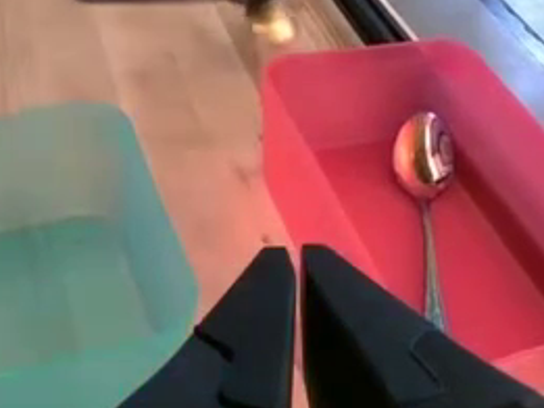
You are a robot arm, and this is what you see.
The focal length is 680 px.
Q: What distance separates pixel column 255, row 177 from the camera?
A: approximately 15.1in
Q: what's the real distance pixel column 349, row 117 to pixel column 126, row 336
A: approximately 7.0in
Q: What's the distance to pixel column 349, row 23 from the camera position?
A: approximately 20.0in
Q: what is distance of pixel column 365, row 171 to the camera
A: approximately 15.6in
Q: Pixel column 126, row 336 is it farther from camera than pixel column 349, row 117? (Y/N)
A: N
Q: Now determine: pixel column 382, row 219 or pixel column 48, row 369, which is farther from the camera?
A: pixel column 382, row 219
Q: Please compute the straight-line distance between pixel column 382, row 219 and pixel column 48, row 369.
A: approximately 8.1in
